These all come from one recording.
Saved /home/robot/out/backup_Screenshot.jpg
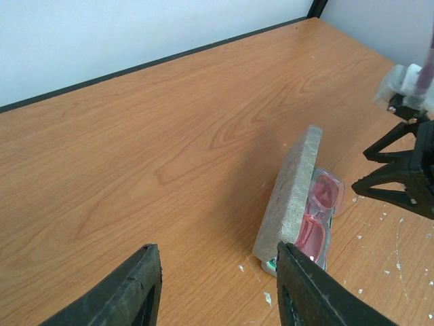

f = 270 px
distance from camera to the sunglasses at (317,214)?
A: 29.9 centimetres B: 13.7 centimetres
A
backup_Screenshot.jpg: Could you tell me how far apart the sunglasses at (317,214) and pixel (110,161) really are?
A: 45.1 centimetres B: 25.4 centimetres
B
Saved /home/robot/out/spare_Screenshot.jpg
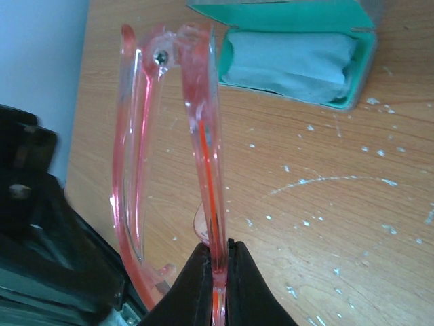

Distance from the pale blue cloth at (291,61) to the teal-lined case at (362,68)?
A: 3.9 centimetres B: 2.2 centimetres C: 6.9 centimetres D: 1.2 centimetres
C
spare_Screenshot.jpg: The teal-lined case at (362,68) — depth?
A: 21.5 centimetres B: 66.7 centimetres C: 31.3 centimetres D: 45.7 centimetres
A
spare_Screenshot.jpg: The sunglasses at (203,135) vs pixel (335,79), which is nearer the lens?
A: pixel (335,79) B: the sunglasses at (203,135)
B
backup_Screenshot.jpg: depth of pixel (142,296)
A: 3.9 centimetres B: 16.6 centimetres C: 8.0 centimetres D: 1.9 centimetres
C
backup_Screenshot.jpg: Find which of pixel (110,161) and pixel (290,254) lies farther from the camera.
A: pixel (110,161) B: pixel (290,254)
A
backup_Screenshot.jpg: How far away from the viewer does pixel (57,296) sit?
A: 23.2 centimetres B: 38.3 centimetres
A
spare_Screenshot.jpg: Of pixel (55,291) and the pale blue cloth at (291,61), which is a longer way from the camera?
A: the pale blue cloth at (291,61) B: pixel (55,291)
A
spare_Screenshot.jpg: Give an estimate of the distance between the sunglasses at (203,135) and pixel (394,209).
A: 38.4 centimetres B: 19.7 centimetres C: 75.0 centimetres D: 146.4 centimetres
B
